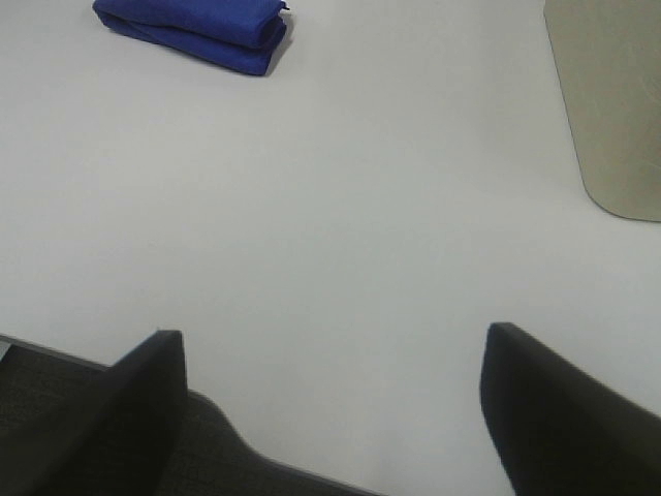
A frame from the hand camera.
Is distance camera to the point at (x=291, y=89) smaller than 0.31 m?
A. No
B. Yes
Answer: A
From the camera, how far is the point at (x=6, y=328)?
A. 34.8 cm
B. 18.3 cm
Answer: A
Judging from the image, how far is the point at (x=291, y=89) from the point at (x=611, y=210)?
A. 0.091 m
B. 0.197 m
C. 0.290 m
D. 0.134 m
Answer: C
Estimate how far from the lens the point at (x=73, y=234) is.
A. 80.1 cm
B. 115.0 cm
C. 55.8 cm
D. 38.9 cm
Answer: D
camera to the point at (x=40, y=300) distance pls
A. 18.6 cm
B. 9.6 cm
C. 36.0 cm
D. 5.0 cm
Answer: C
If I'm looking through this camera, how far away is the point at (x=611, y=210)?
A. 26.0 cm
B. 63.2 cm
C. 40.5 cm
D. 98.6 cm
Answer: C
